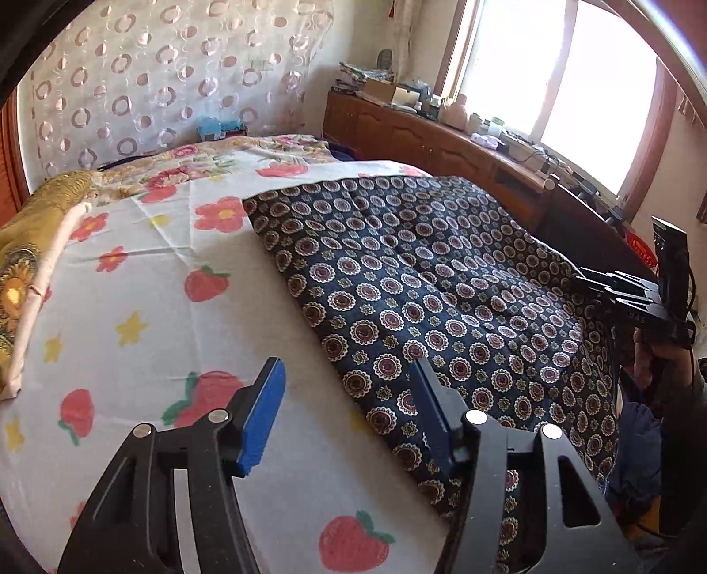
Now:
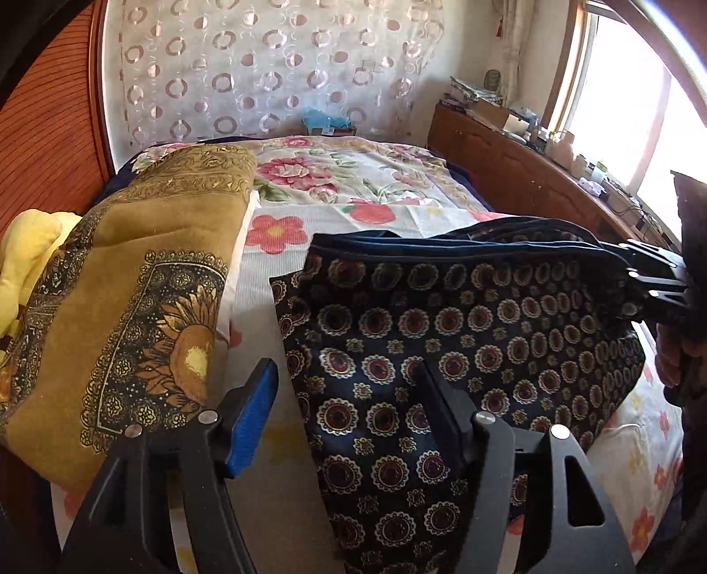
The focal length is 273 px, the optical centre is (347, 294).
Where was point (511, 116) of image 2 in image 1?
[399, 89]
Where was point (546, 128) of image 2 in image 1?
[439, 95]
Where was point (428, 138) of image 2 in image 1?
[323, 125]
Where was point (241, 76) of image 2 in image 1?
[138, 96]
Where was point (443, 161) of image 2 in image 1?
[325, 143]
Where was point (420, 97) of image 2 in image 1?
[311, 88]
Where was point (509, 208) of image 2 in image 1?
hidden
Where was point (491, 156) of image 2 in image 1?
[381, 131]
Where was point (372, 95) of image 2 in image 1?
[262, 93]
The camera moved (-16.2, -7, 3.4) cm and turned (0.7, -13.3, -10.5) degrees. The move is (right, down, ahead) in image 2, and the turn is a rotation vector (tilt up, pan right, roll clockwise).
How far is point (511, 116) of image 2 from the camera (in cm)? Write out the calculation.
Same point in image 1: (399, 89)
Lens distortion: too large to triangulate
Estimated depth ≈ 119.4 cm
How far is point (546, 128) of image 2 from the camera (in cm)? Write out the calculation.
Same point in image 1: (439, 95)
Lens distortion: too large to triangulate
Estimated depth ≈ 121.4 cm
